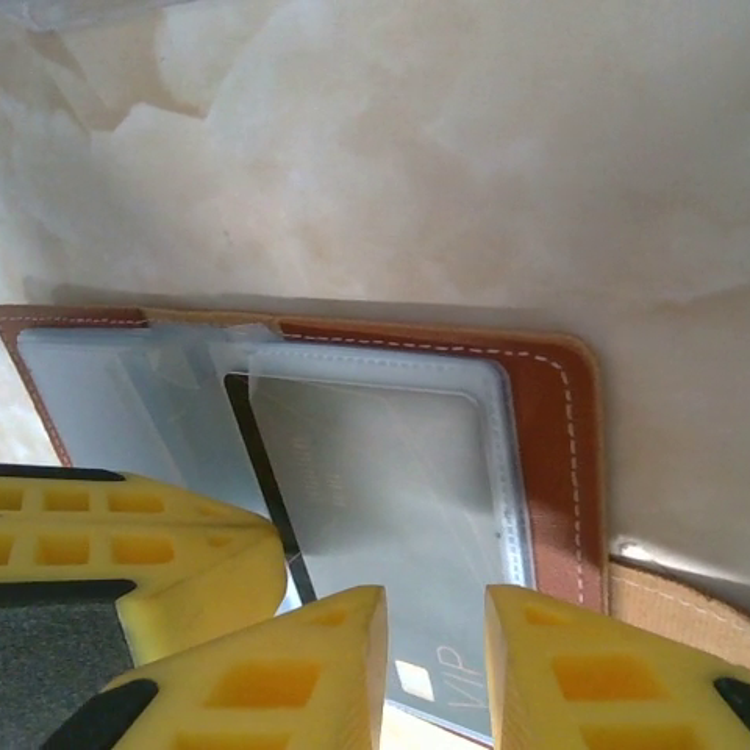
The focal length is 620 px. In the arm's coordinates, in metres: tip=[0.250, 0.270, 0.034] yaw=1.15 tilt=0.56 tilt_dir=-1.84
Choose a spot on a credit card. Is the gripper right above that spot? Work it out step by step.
Credit card: pixel (449, 688)
Going straight down, the gripper lands at: (490, 540)
Offset right in the picture ≈ -0.008 m
Offset up in the picture ≈ -0.046 m
Picture right, in the arm's axes = (cos(yaw), sin(yaw)) = (cos(1.15), sin(1.15)) = (0.408, 0.913)
Picture up, in the arm's axes = (-sin(yaw), cos(yaw)) = (-0.913, 0.408)
Move = offset right · picture right + offset up · picture up = -0.008 · (0.408, 0.913) + (-0.046) · (-0.913, 0.408) = (0.039, -0.026) m
Target = tip + move = (0.250, 0.270) + (0.039, -0.026) = (0.289, 0.244) m
Length of the move = √(0.039² + (-0.026)²) = 0.047 m
Lined up (within 0.02 m)? 0.047 ≥ 0.02, so no
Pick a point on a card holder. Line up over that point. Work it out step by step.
Card holder: pixel (550, 453)
Going straight down, the gripper lands at: (490, 540)
Offset right in the picture ≈ 0.008 m
Offset up in the picture ≈ 0.020 m
Picture right, in the arm's axes = (cos(yaw), sin(yaw)) = (cos(1.15), sin(1.15)) = (0.408, 0.913)
Picture up, in the arm's axes = (-sin(yaw), cos(yaw)) = (-0.913, 0.408)
Move = offset right · picture right + offset up · picture up = 0.008 · (0.408, 0.913) + 0.020 · (-0.913, 0.408) = (-0.015, 0.015) m
Target = tip + move = (0.250, 0.270) + (-0.015, 0.015) = (0.235, 0.285) m
Length of the move = √((-0.015)² + 0.015²) = 0.021 m
Lined up to begin with (within 0.02 m)? 0.021 ≥ 0.02, so no
